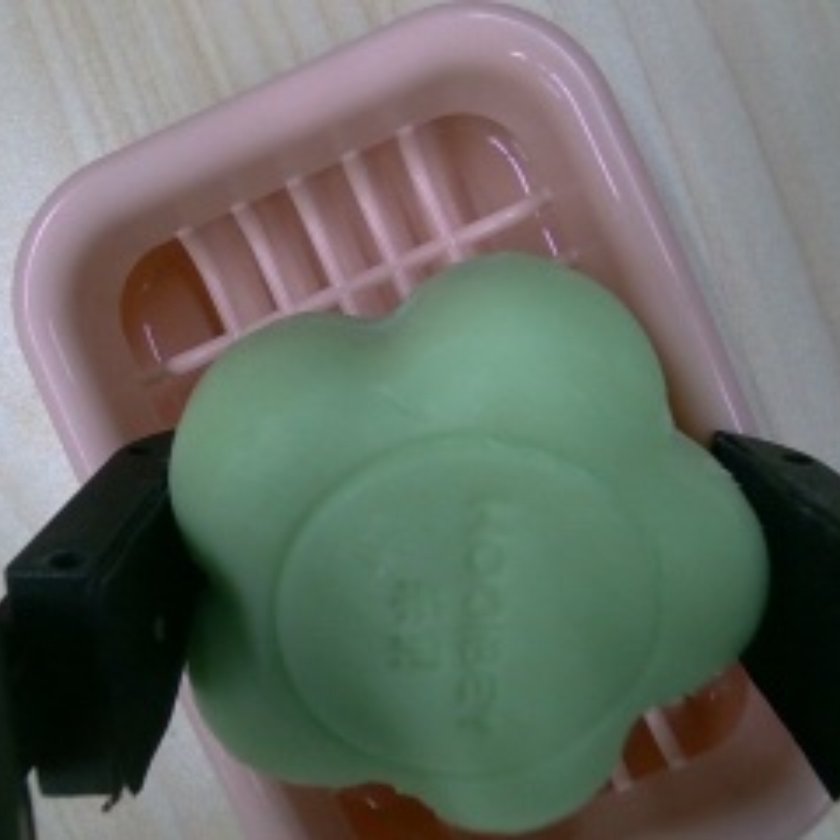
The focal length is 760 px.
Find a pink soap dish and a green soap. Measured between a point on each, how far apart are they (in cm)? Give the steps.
Pink soap dish: pixel (435, 148), depth ≈ 11.3 cm
Green soap: pixel (477, 547), depth ≈ 6.5 cm
Offset across the image ≈ 5.1 cm
Depth offset = 11.3 - 6.5 = 4.8 cm
Straight-line distance = √(offset across the image² + depth offset²) = √(5.1² + 4.8²) = 7.0 cm
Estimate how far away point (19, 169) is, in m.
0.133
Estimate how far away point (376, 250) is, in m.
0.114
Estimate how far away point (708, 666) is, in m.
0.072
